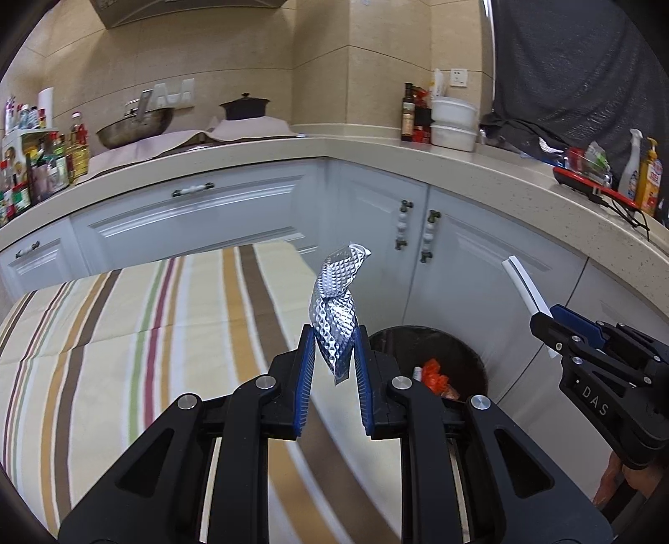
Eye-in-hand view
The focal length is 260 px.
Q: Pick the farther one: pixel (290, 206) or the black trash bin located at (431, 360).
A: Pixel (290, 206)
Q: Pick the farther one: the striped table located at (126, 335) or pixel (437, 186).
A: Pixel (437, 186)
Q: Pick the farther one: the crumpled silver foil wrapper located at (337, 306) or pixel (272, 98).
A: Pixel (272, 98)
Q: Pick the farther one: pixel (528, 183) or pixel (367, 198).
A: Pixel (367, 198)
